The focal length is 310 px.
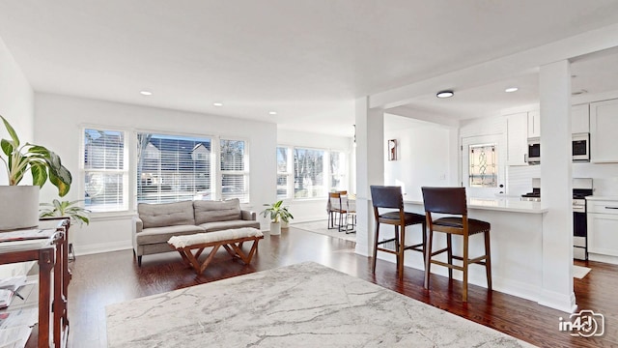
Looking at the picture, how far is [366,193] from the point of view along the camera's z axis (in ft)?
15.4

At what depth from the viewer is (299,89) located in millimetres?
4383

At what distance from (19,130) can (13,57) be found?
0.83 meters

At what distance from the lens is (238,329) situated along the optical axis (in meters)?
2.37

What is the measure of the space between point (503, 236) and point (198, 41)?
11.7 feet

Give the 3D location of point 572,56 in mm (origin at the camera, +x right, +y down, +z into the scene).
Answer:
(2312, -1031, 2725)

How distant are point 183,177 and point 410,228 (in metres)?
4.19

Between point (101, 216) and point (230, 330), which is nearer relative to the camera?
point (230, 330)

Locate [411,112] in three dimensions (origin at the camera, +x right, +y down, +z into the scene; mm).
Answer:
(1808, -1078, 5453)

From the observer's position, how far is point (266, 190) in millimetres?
6953

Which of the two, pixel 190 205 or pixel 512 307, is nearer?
pixel 512 307

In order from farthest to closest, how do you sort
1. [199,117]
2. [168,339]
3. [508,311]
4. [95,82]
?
1. [199,117]
2. [95,82]
3. [508,311]
4. [168,339]

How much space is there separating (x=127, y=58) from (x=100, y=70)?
2.04 ft

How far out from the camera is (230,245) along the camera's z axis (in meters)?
4.15

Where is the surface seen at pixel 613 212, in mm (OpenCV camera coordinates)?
(4079, 511, 4152)

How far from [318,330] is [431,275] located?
6.22ft

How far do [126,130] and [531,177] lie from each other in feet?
23.5

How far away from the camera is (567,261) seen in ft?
8.93

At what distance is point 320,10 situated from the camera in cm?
230

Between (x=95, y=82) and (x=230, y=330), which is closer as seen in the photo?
(x=230, y=330)

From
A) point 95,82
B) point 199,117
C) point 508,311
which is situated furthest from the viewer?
point 199,117

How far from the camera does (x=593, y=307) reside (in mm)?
2758

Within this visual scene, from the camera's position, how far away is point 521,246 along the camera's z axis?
10.0 ft
